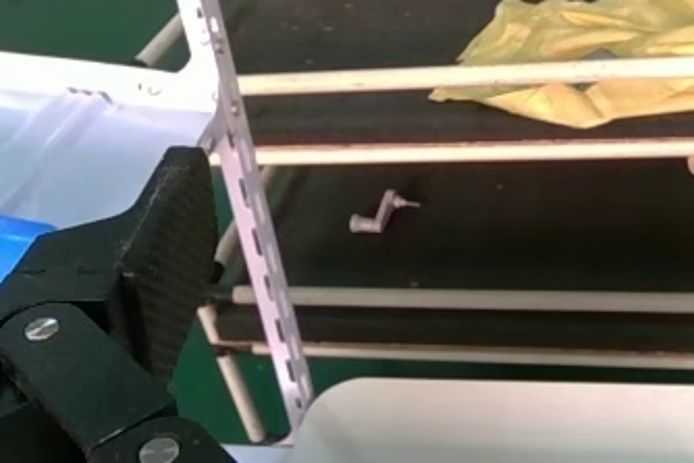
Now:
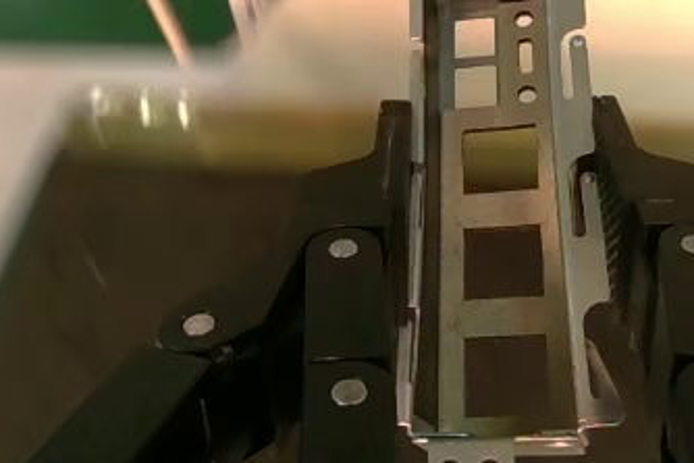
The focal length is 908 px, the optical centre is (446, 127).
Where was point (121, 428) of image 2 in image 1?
on the gripper
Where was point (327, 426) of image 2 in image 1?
on the gripper
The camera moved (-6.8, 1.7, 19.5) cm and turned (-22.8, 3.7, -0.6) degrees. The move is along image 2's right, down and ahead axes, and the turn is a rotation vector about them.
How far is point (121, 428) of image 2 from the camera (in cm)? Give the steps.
Same point in image 1: it moves with the camera, so can't triangulate
Depth by eye ≈ 9.1 cm
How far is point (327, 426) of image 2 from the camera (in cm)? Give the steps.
Same point in image 1: it moves with the camera, so can't triangulate
Depth by eye ≈ 9.1 cm
